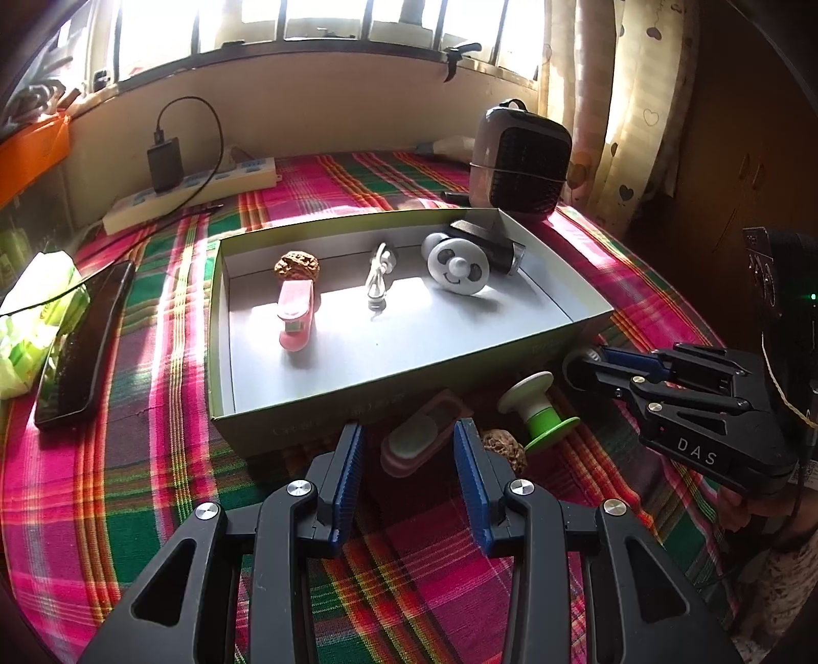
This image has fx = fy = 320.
Can the hand, opened 4.5 centimetres, get around the pink clip case @ (x=421, y=443)? Answer: yes
dist the plaid cloth @ (x=153, y=419) to the pink clip case @ (x=421, y=443)? Answer: 14.4 centimetres
